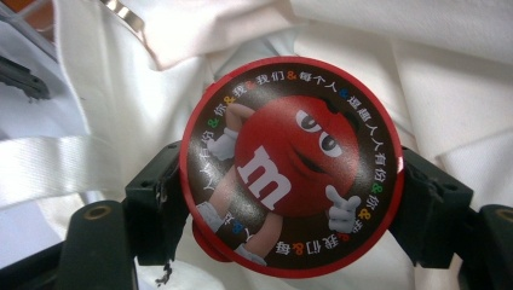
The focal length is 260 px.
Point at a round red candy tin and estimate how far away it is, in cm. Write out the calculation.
Pixel: (290, 166)
Endpoints: (180, 167), (402, 167)
Span in pixels = 402 − 180 = 222 px
Physical span ≈ 6.7 cm
Depth = focal length × physical span ÷ span in pixels = 260 × 6.7 ÷ 222 = 7.8 cm
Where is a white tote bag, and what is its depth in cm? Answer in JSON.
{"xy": [460, 96], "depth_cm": 14.8}
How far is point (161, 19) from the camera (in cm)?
17.3
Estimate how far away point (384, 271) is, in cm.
17.5
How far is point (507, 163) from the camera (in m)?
0.140
